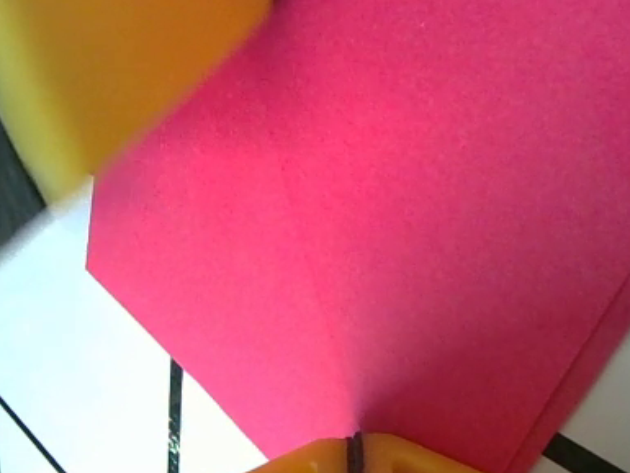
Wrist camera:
Along the camera's viewing axis, the spot at pixel (586, 441) is 0.070 m out.
Along the camera's viewing axis, the spot at pixel (450, 436) is 0.083 m out.
Along the camera's viewing axis, the spot at pixel (544, 426) is 0.073 m out.
Along the camera's viewing axis, the spot at pixel (380, 131) is 0.079 m out.
Along the camera's viewing axis, the spot at pixel (102, 432) is 0.161 m out.
Along the camera's viewing axis, the spot at pixel (233, 261) is 0.106 m out.
Measured point to point, the spot at pixel (233, 261) and the spot at pixel (380, 131) are 0.038 m apart.
